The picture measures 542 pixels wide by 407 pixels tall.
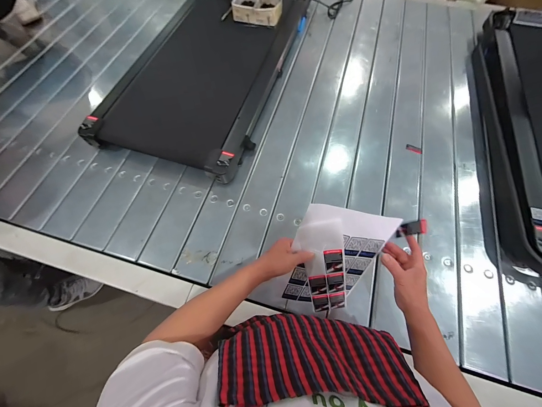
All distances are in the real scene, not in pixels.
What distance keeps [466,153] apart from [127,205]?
42.05 inches

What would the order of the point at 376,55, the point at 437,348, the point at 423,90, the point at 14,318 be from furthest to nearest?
the point at 14,318 → the point at 376,55 → the point at 423,90 → the point at 437,348

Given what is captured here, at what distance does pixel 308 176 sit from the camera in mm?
750

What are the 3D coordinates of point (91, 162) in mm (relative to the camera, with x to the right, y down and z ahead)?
(-575, -131, 780)

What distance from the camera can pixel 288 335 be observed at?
28.5 centimetres

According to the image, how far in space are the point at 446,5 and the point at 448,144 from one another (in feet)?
3.049

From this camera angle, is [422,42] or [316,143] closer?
[316,143]

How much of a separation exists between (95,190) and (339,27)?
120.4 centimetres

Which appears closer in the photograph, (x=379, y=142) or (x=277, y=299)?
(x=277, y=299)

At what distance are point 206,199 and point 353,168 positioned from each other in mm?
464

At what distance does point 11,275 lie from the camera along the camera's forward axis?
0.973 m

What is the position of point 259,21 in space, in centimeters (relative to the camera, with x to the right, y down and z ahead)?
(-4.6, -71.7, 96.2)

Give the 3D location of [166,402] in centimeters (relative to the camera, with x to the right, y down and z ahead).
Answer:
(-9.2, 17.5, 21.4)

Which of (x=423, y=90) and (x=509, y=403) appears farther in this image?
(x=423, y=90)

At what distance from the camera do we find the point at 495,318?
0.584 meters

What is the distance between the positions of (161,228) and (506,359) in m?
0.889

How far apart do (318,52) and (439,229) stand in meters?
0.849

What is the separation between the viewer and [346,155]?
2.556 feet

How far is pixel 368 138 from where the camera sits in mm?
824

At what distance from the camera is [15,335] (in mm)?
1195

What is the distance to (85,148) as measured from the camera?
2.654 feet

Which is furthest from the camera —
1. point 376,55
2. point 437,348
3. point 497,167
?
point 376,55

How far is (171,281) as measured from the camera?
61.4cm
